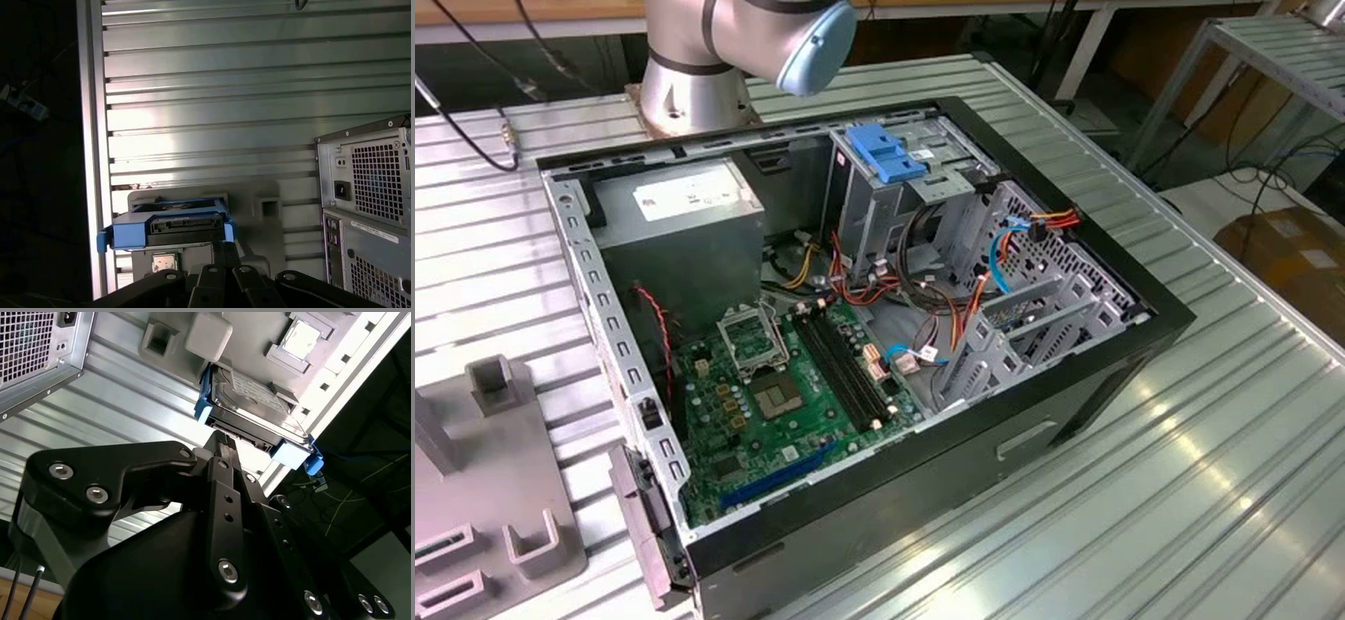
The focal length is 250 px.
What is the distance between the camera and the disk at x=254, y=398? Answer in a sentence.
The distance from the camera to the disk at x=254, y=398 is 24 centimetres.
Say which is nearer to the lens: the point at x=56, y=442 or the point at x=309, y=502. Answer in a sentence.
The point at x=56, y=442 and the point at x=309, y=502 differ in depth, and the closer of them is the point at x=56, y=442.
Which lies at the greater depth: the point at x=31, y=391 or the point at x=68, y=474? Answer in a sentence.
In this photo, of the point at x=31, y=391 and the point at x=68, y=474, the more distant one is the point at x=31, y=391.
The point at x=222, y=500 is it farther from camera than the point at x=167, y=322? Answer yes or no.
No.
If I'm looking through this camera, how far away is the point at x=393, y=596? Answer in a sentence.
The point at x=393, y=596 has a depth from the camera of 145 centimetres.
